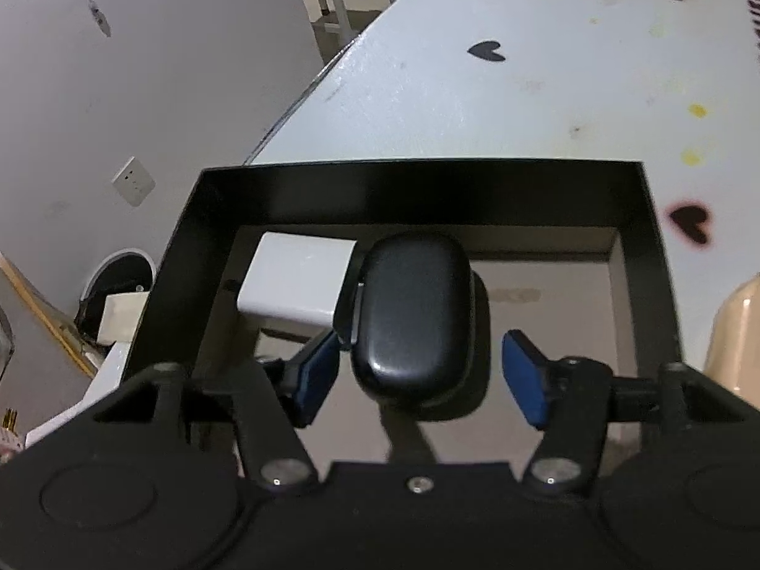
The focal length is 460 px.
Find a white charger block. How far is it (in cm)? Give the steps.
Pixel: (292, 286)
Opposite edges: (279, 330), (306, 236)
Span in the image = √((306 − 279)² + (330 − 236)²) = 98 px
Actual span ≈ 4.6 cm
Distance = focal length × actual span / span in the image = 460 × 4.6 / 98 = 21.6 cm
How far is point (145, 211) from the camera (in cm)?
98.3
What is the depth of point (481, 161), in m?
0.18
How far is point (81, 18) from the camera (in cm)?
66.3
